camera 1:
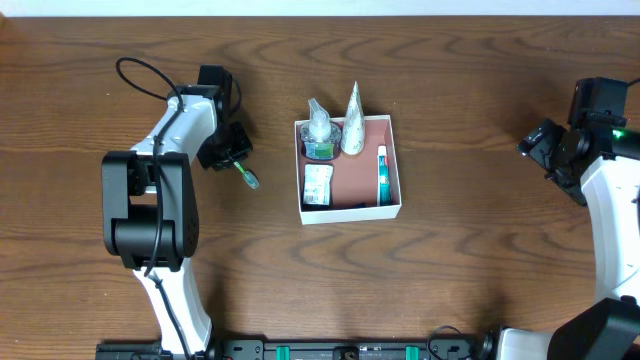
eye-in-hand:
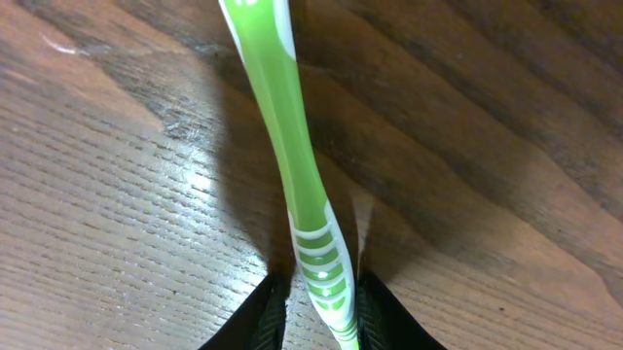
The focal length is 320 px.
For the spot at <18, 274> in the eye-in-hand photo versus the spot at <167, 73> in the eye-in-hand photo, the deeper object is the spot at <18, 274> in the eye-in-hand photo.
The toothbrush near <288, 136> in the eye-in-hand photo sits 7 centimeters from the camera.
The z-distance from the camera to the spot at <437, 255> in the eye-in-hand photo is 9 centimeters.
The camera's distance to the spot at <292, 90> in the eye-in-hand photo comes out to 7 centimeters.
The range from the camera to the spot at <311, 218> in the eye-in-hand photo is 8 centimeters.
